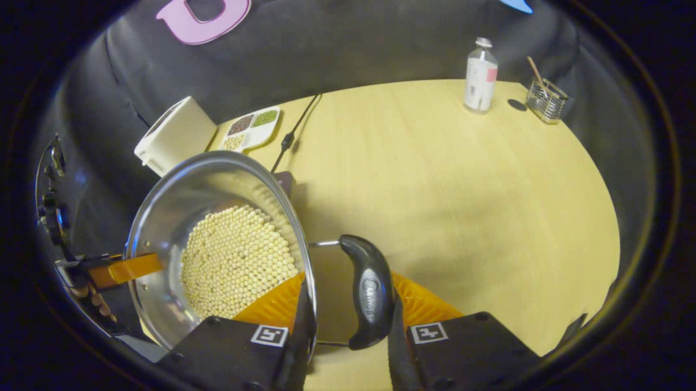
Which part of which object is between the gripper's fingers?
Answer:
The black handle of a metal pot
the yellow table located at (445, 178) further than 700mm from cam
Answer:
No
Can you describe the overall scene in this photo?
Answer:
A wrist-camera view shows a light wooden table against a dark backdrop, with a shiny metal pot of pale, round beans close to the gripper. Behind the pot are a white container and a divided tray holding small items of different colours. A clear bottle with a label and a small wire basket stand on the far side of the table.
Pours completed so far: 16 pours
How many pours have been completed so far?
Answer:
16 pours
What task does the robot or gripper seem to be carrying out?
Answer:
Moving or tilting a pot of beans
